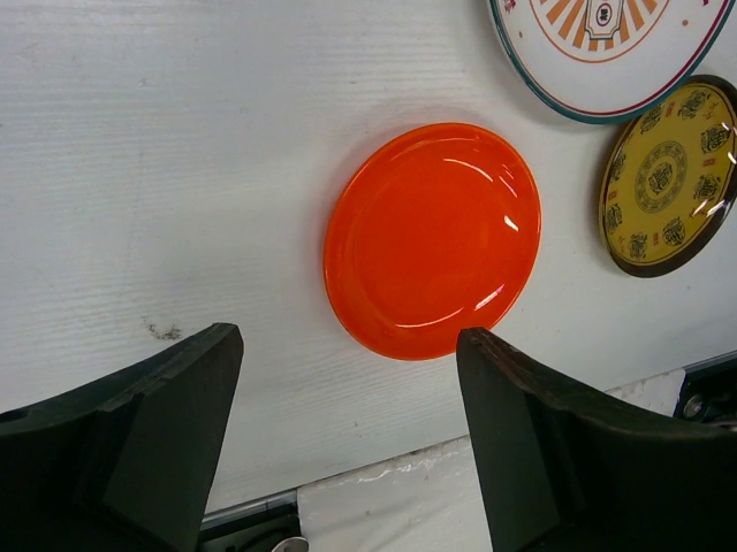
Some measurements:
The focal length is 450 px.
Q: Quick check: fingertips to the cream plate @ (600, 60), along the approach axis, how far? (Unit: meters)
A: 0.211 m
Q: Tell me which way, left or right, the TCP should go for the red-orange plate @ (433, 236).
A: right
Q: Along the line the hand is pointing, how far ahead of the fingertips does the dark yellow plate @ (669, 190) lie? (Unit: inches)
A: 7.8 in
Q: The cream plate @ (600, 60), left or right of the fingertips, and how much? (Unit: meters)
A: 0.156 m right
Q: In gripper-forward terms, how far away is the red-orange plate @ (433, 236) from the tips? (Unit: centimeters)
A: 11.9 cm
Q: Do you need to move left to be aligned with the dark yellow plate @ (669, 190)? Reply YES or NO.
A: NO
